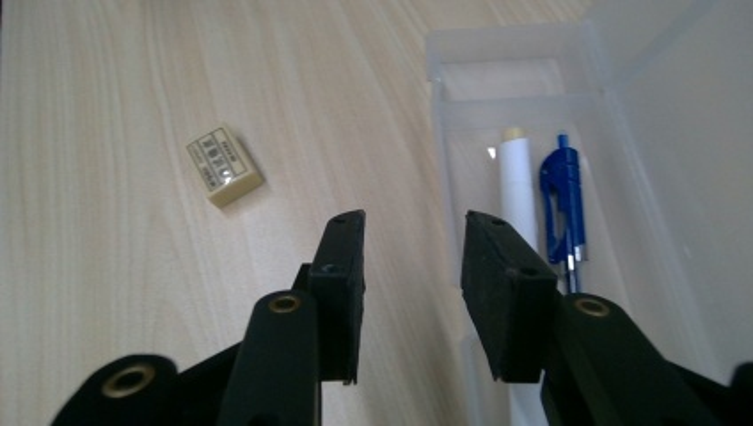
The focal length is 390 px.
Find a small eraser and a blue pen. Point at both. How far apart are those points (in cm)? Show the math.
Small eraser: pixel (231, 178), depth ~ 16.3 cm
Blue pen: pixel (558, 173), depth ~ 15.9 cm
Difference in the image plane ~ 13.7 cm
Depth difference = 16.3 - 15.9 = 0.4 cm
Distance = sqrt(difference in the image plane**2 + depth difference**2) = sqrt(13.7**2 + 0.4**2) = 13.7 cm
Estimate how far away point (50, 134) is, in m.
0.192
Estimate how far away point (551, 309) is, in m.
0.071
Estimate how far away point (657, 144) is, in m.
0.146
